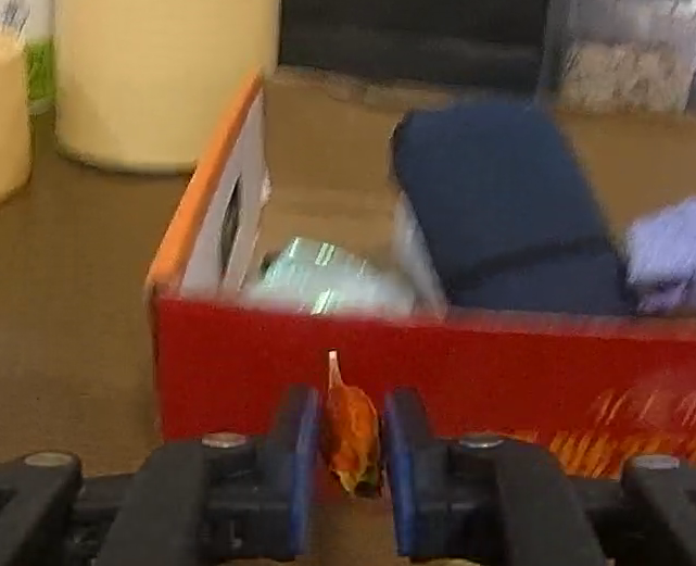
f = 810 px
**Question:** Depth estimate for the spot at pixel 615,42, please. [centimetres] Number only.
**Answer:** 54.4

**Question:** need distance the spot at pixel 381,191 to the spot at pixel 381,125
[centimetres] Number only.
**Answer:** 3.6

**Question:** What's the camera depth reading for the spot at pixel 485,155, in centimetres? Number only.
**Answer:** 27.2

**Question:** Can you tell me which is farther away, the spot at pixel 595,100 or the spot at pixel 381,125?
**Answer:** spot at pixel 595,100

